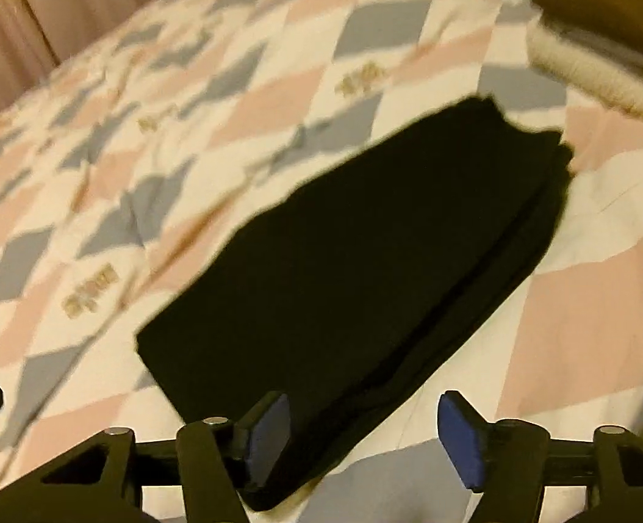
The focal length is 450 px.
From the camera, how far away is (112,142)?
2.362ft

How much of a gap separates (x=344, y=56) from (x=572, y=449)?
0.693 meters

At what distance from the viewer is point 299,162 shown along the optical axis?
55.3 cm

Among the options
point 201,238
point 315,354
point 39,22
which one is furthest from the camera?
point 39,22

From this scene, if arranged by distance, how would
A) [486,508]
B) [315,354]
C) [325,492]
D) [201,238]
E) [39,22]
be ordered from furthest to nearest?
[39,22]
[201,238]
[315,354]
[325,492]
[486,508]

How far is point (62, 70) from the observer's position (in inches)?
41.45

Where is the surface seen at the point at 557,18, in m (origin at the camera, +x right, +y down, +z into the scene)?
(0.306, -0.334, 0.490)

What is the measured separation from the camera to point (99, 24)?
1.560m

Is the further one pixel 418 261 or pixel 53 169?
pixel 53 169

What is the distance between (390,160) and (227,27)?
2.286 feet

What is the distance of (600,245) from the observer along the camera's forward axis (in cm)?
36.6

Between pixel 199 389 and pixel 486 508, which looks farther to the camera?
pixel 199 389

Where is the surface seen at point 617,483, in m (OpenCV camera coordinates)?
(0.049, 0.037, 0.058)

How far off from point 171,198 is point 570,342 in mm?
497

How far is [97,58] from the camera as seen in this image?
1.017 meters

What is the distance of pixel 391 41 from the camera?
2.192 ft

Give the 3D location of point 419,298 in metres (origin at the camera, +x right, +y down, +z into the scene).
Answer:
(0.077, 0.029, 0.354)

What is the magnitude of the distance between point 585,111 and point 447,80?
7.58 inches

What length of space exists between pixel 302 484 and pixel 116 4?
195.9cm

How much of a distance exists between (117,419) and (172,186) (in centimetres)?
32.7

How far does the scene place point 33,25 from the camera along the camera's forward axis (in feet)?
4.489

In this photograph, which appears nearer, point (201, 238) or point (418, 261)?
point (418, 261)

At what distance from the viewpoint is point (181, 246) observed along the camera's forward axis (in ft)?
1.726
